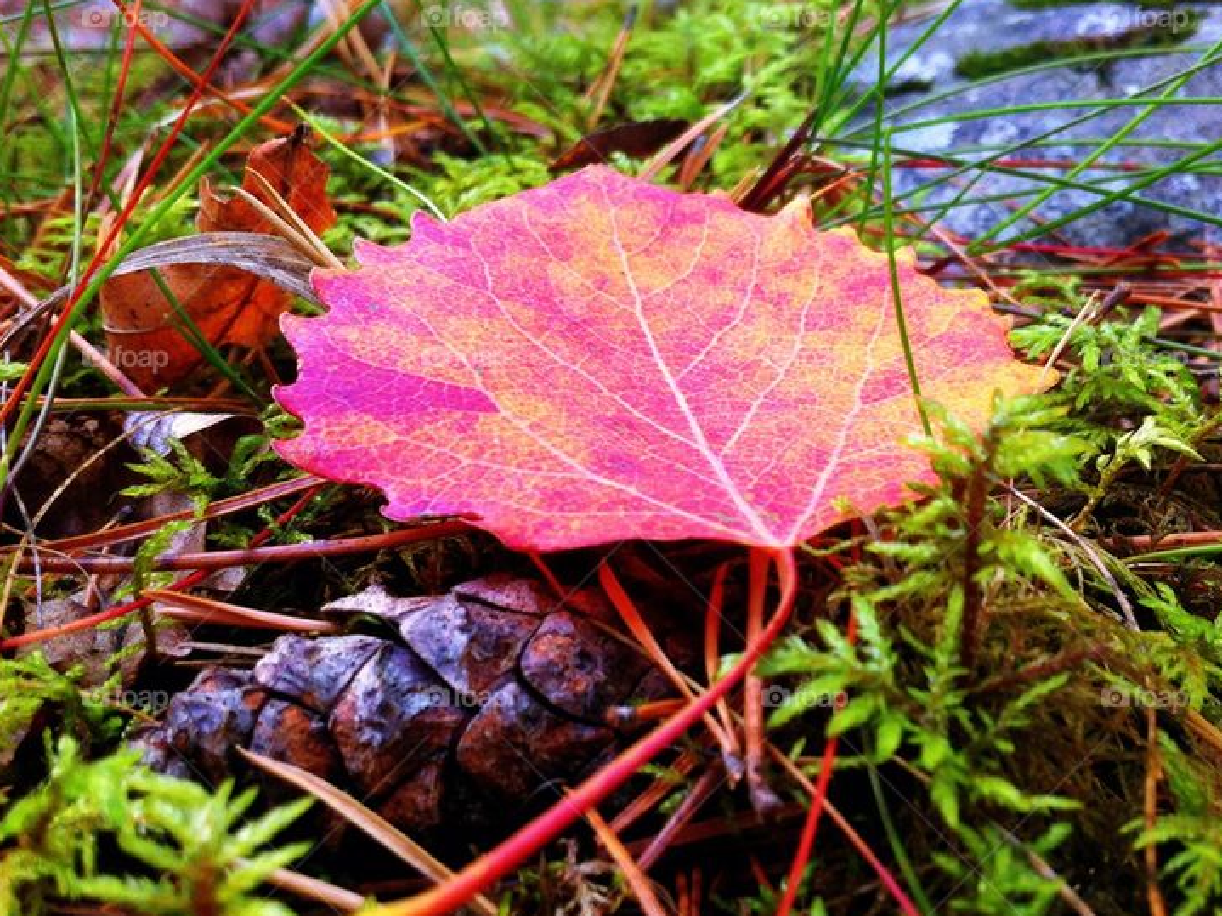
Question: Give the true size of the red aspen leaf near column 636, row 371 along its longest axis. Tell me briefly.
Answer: Around 5.9 centimeters long.

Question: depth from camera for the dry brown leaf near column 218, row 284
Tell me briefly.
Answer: Approximately 12.3 centimeters.

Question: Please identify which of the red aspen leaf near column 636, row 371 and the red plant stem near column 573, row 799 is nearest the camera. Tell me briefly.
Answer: the red plant stem

